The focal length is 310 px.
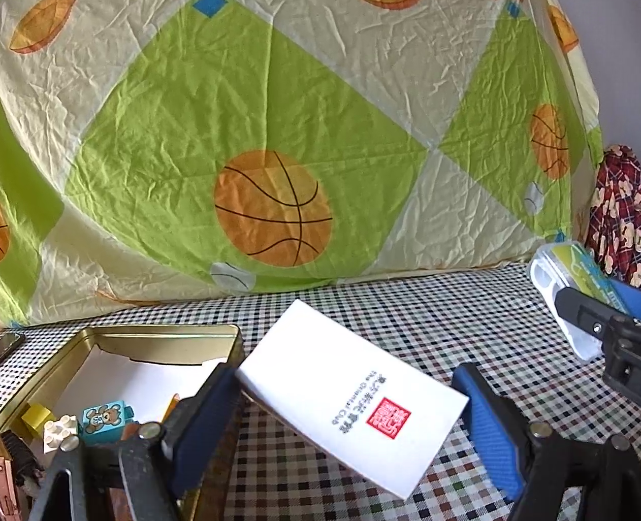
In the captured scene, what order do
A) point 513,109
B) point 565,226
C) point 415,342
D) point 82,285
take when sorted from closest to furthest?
point 415,342
point 82,285
point 513,109
point 565,226

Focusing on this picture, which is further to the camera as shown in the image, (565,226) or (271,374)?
(565,226)

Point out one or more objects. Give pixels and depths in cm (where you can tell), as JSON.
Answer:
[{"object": "floss box", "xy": [563, 271], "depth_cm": 14.0}, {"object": "checked tablecloth", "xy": [354, 520], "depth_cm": 12.9}, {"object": "white brick", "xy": [61, 431]}, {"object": "open gold tin", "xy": [100, 337], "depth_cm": 27.0}, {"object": "white box", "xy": [354, 393], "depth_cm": 9.2}, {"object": "teal bear block", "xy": [103, 421], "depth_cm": 15.7}]

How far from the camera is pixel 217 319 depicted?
0.38 meters

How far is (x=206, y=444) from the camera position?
0.08 metres

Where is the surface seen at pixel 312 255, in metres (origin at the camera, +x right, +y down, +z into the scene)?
(-0.011, -0.007, 0.425)

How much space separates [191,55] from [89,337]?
35.5 cm

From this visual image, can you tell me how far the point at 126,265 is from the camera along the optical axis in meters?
0.39

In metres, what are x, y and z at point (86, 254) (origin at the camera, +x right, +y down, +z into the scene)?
(-0.345, -0.016, 0.362)

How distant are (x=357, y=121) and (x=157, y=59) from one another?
0.29 meters

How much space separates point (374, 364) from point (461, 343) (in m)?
0.25

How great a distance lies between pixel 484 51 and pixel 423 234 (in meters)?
0.36

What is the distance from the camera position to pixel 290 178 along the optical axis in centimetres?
39.0

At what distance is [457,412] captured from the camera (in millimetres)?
81

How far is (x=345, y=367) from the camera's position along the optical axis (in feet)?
0.33

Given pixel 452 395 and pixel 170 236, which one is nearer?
pixel 452 395

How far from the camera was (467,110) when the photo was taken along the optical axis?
41.7 centimetres

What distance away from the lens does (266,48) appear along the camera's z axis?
333 millimetres
